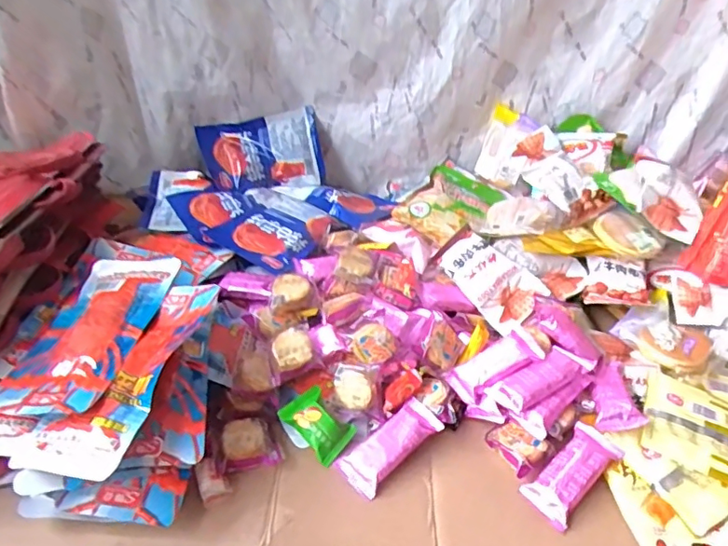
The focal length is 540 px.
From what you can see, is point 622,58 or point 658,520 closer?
point 658,520

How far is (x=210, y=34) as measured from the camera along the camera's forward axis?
71.1cm

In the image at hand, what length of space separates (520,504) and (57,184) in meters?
0.595

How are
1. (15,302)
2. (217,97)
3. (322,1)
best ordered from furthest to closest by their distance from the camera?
(217,97) > (322,1) > (15,302)

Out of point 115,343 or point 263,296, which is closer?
point 115,343

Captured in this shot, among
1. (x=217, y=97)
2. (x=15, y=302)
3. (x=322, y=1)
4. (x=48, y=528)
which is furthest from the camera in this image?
(x=217, y=97)

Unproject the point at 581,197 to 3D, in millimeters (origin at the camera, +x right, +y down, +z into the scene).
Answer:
(272, -94, 678)

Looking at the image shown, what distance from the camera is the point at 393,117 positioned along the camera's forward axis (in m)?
0.776

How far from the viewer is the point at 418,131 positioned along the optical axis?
782 mm

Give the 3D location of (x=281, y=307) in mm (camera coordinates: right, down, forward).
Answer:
(-88, 36, 573)

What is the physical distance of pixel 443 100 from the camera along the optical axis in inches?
29.73

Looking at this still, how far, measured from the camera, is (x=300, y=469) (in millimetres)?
490

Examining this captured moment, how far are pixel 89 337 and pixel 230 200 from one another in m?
0.279

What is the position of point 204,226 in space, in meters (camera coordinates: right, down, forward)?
(-0.197, -0.057, 0.669)

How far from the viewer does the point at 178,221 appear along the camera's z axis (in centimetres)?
69.6

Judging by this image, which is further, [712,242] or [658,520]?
[712,242]

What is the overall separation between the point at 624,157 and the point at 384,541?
611mm

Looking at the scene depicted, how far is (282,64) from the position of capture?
2.471 feet

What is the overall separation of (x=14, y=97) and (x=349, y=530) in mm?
692

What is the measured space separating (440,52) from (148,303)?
49.0 centimetres

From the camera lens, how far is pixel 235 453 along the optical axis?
1.579 ft

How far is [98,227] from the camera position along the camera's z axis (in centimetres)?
65.6

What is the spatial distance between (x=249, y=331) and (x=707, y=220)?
1.710 feet
